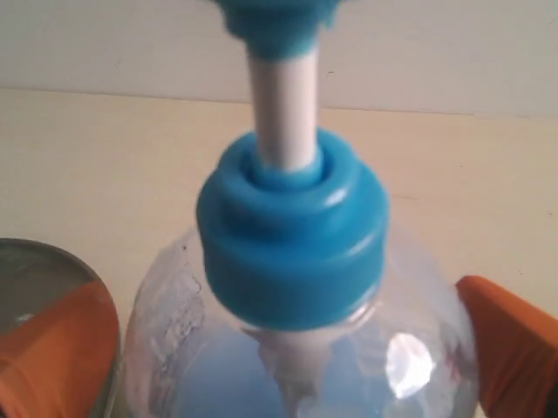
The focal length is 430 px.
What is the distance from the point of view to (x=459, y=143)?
1.438 feet

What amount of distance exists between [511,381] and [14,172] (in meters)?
0.477

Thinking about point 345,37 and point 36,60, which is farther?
point 36,60

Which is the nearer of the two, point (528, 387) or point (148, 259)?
point (528, 387)

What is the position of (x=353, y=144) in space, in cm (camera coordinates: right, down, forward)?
(7.9, -4.8, 44.6)

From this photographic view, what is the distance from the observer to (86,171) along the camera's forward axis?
0.437 meters

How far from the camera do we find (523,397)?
91 mm

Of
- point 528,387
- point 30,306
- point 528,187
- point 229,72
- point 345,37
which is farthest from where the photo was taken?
point 229,72

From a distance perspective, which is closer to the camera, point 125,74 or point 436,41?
point 436,41

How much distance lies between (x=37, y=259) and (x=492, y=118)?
45.5 centimetres

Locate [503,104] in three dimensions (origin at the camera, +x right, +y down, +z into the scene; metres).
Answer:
(0.235, -0.091, 0.451)

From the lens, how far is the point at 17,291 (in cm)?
32.3

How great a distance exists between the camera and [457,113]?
0.469 m

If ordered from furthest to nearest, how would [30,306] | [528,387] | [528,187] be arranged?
[528,187]
[30,306]
[528,387]

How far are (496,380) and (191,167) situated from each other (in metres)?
0.368

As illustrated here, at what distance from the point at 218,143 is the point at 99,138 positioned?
135 millimetres

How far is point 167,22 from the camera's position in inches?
17.98

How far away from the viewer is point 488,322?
0.103 m

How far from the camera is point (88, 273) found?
31.7 centimetres

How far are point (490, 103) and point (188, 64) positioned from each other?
0.329 metres

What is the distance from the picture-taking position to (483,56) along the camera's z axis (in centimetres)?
42.0

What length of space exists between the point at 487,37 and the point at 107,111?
1.377 feet
